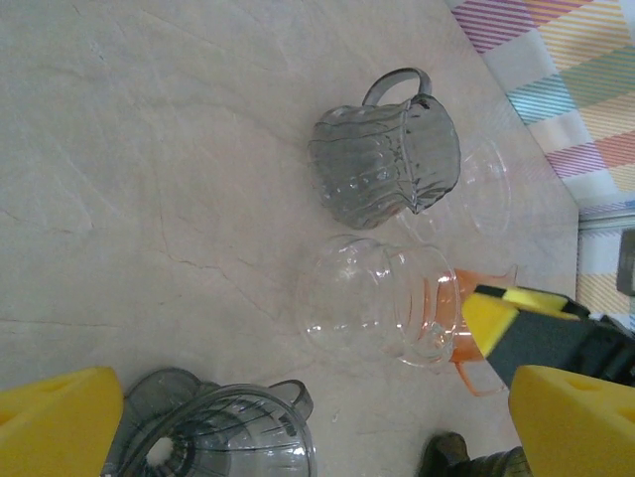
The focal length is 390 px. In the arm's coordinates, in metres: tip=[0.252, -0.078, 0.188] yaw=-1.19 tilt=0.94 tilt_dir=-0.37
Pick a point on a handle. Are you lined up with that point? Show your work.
Handle: pixel (292, 390)
Going straight down, the gripper lands at: (104, 343)
Error right in the picture ≈ 0.081 m
Error up in the picture ≈ -0.027 m
Picture right, in the arm's axes = (cos(yaw), sin(yaw)) = (cos(-1.19), sin(-1.19)) = (0.372, -0.928)
Picture up, in the arm's axes = (-sin(yaw), cos(yaw)) = (0.928, 0.372)
Move = error right × picture right + error up × picture up = 0.081 × (0.372, -0.928) + (-0.027) × (0.928, 0.372) = (0.005, -0.085) m
Target = tip + move = (0.252, -0.078) + (0.005, -0.085) = (0.257, -0.163) m
Distance to move = √(0.005² + (-0.085)²) = 0.085 m
Lined up (within 0.02 m)? 0.085 ≥ 0.02, so no
